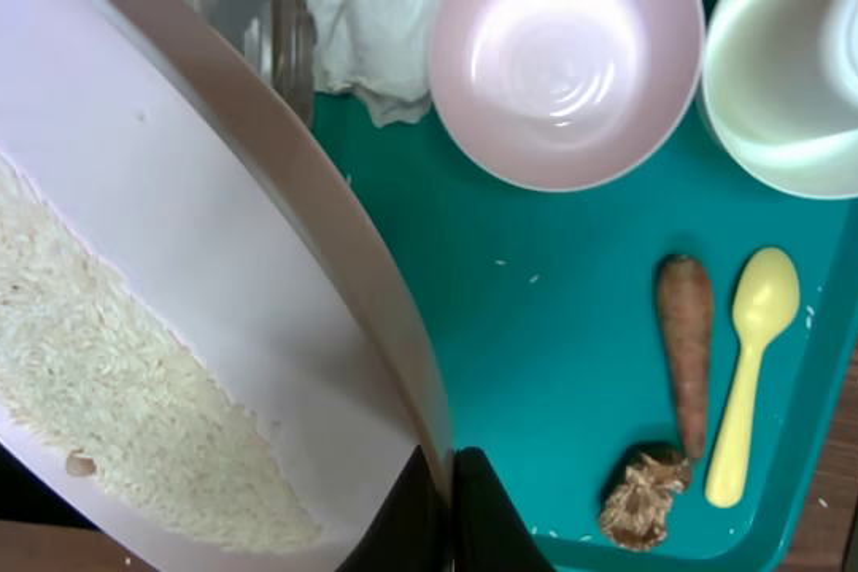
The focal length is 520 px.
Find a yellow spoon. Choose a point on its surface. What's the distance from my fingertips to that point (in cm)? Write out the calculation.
Where the fingertips would meet: at (444, 470), depth ≈ 9.5 cm
Yellow spoon: at (768, 299), depth ≈ 27.7 cm
Forward = object depth - fingertip depth = 27.7 - 9.5 = 18.2 cm
Right of the fingertips ≈ 17.3 cm
Down from the fingertips ≈ -2.7 cm
Straight-line distance = √(forward² + right² + down²) = √(18.2² + 17.3² + (-2.7)²) = 25.3 cm
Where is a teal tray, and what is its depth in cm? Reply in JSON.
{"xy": [548, 347], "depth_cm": 30.8}
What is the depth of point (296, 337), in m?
0.103
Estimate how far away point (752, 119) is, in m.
0.219
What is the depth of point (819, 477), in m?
0.312
